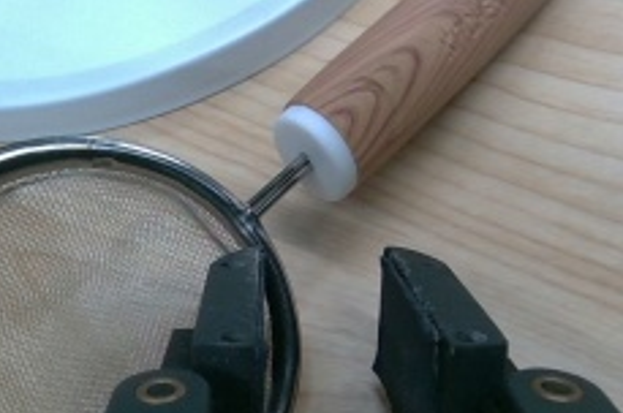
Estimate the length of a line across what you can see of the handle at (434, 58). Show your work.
Real size ≈ 2.3 cm
Edges: (389, 13), (462, 86)
Apparent size = √((462 − 389)² + (86 − 13)²) = 103 px
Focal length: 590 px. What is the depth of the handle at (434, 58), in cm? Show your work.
Distance = focal length × real size ÷ apparent size = 590 × 2.3 ÷ 103 = 13.2 cm
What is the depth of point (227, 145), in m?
0.15
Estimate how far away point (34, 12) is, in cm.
17.2
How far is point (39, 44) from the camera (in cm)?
16.4
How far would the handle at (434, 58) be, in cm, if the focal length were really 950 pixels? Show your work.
Distance = focal length × real size ÷ apparent size = 950 × 2.3 ÷ 103 = 21.2 cm
